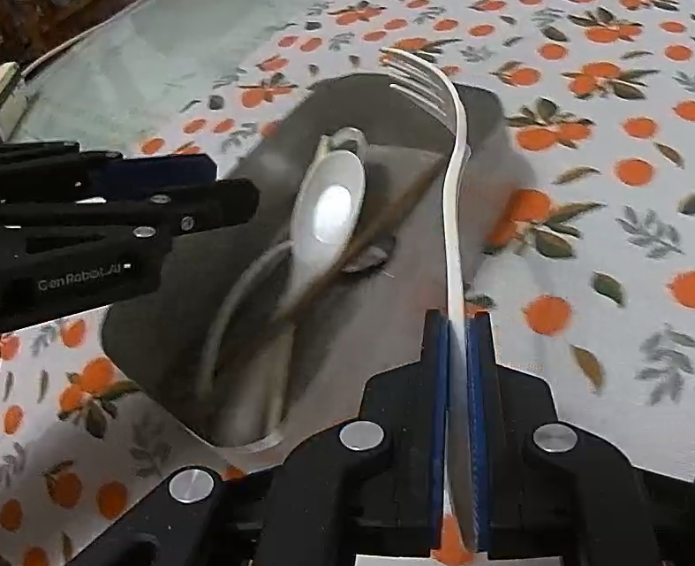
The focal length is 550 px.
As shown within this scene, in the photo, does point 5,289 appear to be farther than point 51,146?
No

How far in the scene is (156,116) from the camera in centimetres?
48.8

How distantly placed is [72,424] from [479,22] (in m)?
0.42

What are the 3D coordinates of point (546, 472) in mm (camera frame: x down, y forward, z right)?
(29, 74, 28)

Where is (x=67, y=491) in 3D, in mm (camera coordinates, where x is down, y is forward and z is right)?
(114, 250, -153)

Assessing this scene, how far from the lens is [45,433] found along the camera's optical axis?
278mm

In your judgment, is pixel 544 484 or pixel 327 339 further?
pixel 327 339

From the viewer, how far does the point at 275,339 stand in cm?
26.2

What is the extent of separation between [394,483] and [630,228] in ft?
0.70

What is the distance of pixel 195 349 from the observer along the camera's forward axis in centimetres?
27.9

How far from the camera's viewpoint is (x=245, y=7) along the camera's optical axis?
0.61m

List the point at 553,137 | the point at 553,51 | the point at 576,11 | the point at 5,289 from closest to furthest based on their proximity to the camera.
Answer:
1. the point at 5,289
2. the point at 553,137
3. the point at 553,51
4. the point at 576,11

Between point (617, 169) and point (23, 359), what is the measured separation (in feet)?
1.28

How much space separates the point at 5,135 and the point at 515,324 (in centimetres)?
69.7

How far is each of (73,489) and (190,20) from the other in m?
0.61

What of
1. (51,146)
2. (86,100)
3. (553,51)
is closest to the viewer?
(51,146)

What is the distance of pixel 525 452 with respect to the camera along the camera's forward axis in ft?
0.26

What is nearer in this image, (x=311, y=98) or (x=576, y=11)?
(x=311, y=98)

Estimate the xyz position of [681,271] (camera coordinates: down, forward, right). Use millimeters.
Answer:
(-1, 213, 149)

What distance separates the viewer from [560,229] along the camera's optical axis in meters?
0.25

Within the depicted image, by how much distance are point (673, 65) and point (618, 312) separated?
207 millimetres

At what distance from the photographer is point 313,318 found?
257 millimetres

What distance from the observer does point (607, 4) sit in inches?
14.51
